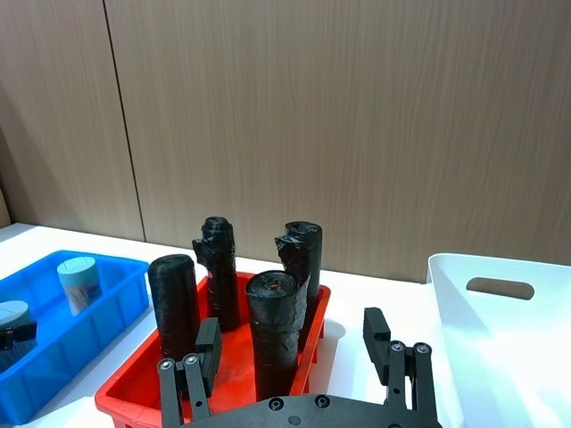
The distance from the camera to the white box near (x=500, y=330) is 46.5 centimetres.
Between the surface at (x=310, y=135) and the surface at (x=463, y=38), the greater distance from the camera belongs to the surface at (x=310, y=135).
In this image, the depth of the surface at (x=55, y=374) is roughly 38.9 centimetres.
